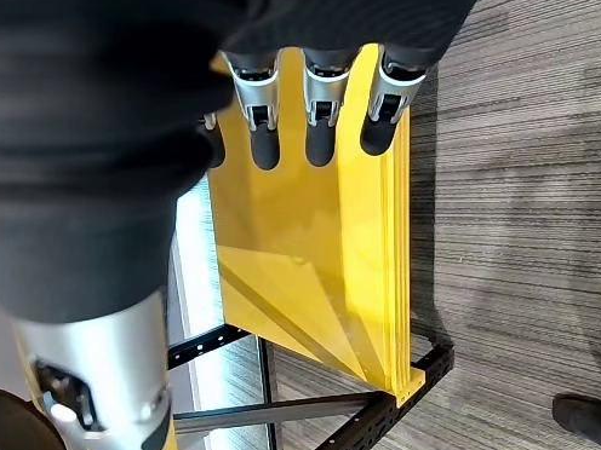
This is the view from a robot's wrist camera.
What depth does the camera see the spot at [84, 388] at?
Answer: 7.0 cm.
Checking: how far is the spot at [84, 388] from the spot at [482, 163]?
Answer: 63.0 cm.
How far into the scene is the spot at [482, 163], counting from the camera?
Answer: 59.6 cm.
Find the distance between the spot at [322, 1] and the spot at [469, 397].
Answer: 75.4 cm.
